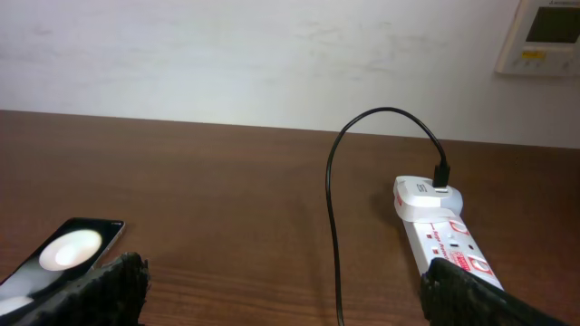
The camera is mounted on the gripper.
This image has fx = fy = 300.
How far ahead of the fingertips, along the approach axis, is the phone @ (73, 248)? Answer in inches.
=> The phone @ (73, 248) is 6.8 inches ahead.
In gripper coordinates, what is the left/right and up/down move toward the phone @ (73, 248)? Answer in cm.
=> You'd move 22.9 centimeters to the left and 14.2 centimeters down.
